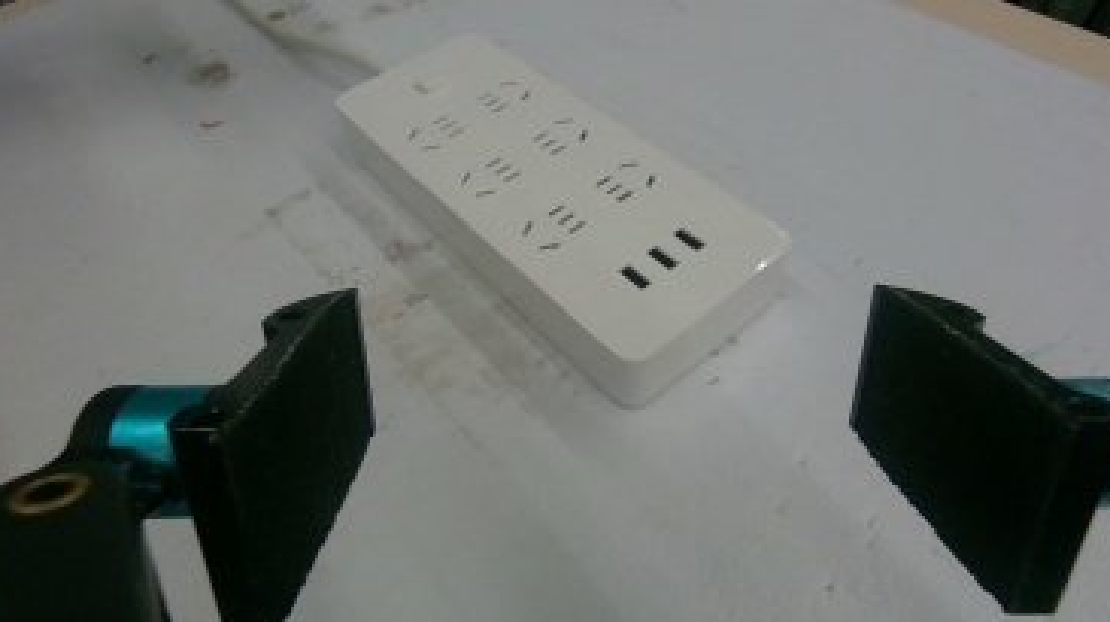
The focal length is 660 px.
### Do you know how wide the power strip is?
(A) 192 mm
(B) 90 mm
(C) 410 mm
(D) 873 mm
(B) 90 mm

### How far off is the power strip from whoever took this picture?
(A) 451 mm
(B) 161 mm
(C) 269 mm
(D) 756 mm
(C) 269 mm

